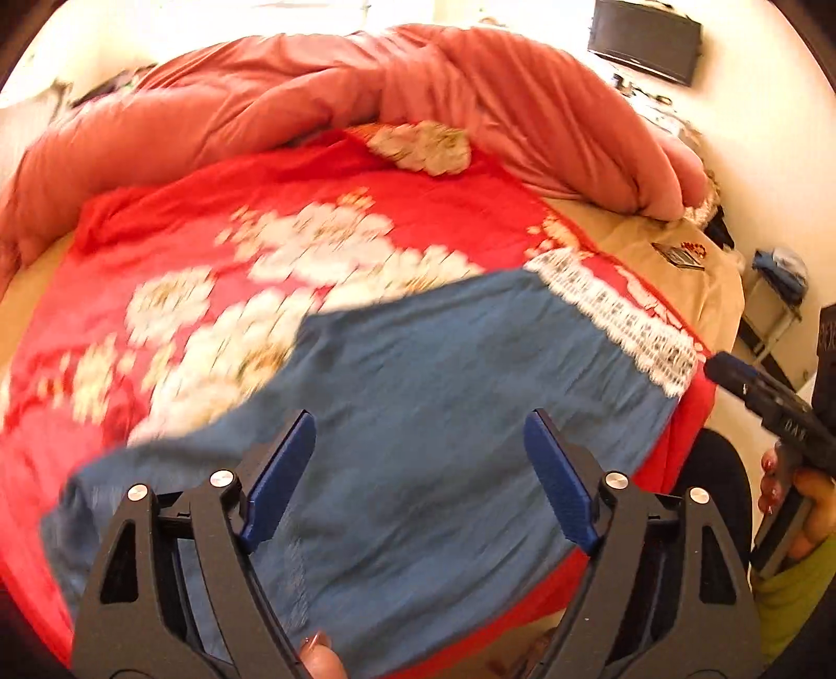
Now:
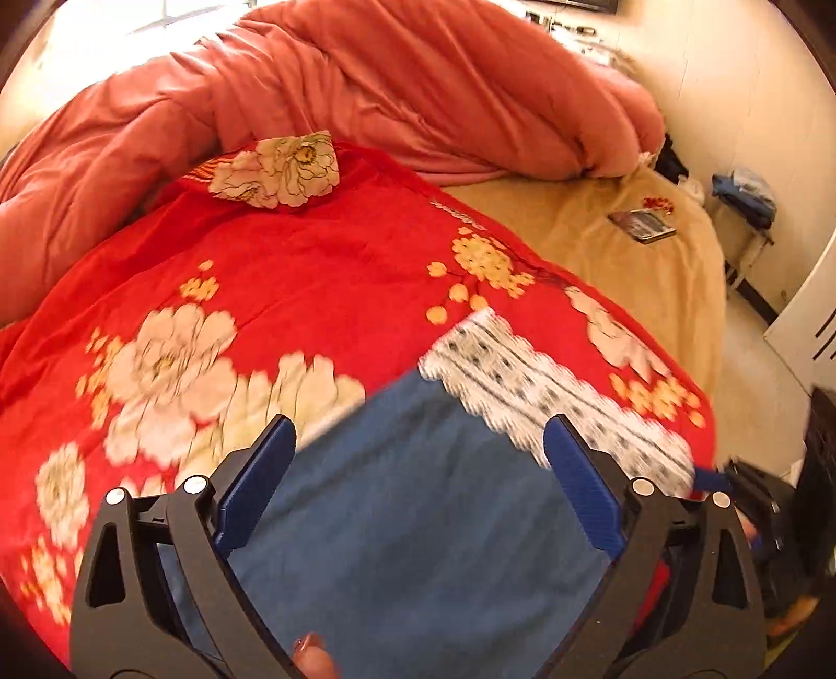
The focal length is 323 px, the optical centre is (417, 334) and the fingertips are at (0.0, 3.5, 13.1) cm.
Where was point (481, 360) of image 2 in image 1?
[561, 271]
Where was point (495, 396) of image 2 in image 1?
[568, 289]
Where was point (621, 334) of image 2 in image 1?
[649, 295]
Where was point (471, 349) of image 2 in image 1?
[556, 265]
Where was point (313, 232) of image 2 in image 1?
[448, 192]
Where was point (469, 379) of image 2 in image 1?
[553, 278]
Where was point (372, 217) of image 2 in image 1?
[490, 194]
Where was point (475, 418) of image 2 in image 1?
[555, 295]
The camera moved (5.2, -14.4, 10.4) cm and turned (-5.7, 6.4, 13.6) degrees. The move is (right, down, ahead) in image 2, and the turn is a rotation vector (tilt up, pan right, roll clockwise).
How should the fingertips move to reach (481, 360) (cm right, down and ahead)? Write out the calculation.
In image 1: (561, 271)
Lens distortion: too large to triangulate
Depth by eye: about 20.8 cm
Right of the camera = (x - centre x) * depth / focal length = (481 - 417) * 20.8 / 323 = 4.1 cm
Down from the camera = (y - centre y) * depth / focal length = (360 - 334) * 20.8 / 323 = 1.7 cm
From the fingertips = (right, down, depth) - fingertips = (4.1, 1.7, 20.8) - (0.0, 3.5, 13.1) = (4.1, -1.8, 7.7) cm
Between the fingers? no
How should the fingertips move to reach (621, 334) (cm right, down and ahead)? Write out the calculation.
In image 1: (649, 295)
Lens distortion: too large to triangulate
Depth by eye: about 24.1 cm
Right of the camera: about 17.9 cm
Down from the camera: about 0.0 cm
From the fingertips = (right, down, depth) - fingertips = (17.9, 0.0, 24.1) - (0.0, 3.5, 13.1) = (17.9, -3.5, 11.0) cm
Between the fingers? no
